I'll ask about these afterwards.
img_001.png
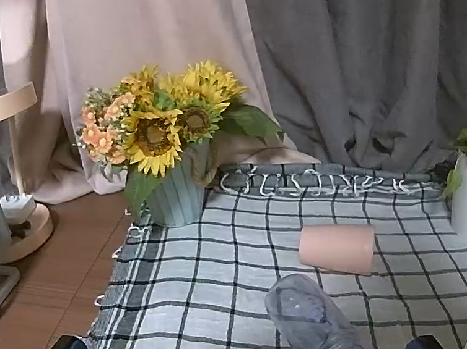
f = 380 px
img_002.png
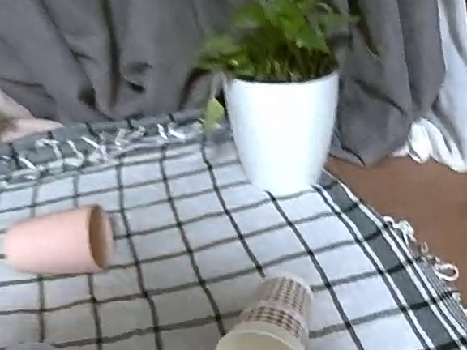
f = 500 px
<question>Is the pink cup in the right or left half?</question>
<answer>Left</answer>
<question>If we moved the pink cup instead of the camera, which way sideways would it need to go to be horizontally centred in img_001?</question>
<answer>Left</answer>
